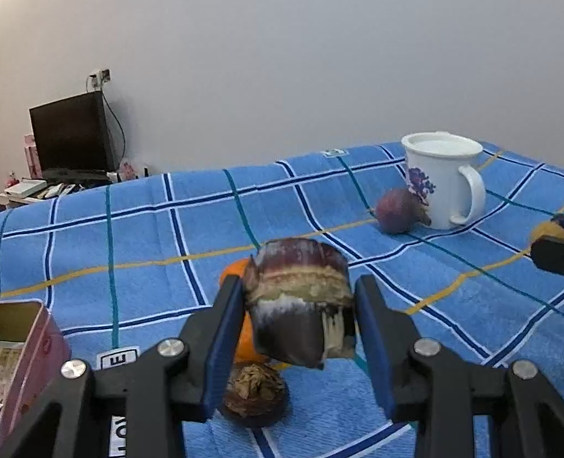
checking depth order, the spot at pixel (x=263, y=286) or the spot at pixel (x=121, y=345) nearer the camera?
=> The spot at pixel (x=263, y=286)
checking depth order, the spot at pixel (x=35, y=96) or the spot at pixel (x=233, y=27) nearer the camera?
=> The spot at pixel (x=233, y=27)
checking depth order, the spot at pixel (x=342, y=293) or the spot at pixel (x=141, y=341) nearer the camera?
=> The spot at pixel (x=342, y=293)
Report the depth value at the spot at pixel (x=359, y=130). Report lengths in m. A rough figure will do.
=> ~1.24 m
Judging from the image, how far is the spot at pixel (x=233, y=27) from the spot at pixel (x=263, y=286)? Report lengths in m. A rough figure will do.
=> ~1.40 m
